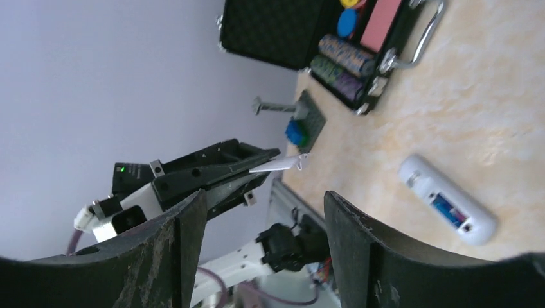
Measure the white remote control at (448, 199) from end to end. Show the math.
Real size ≈ 14.3 cm
Edges: (406, 158), (489, 238)
Size in pixels = √((489 − 406)² + (238 − 158)²) = 115 px
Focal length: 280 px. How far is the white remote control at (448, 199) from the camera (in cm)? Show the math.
Depth = focal length × real size / size in pixels = 280 × 14.3 / 115 = 34.8 cm
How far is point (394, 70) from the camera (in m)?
0.457
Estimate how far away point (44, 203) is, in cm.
66.1
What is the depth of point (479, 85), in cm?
33.8
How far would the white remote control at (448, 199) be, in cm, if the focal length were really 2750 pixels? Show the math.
Depth = focal length × real size / size in pixels = 2750 × 14.3 / 115 = 342.0 cm
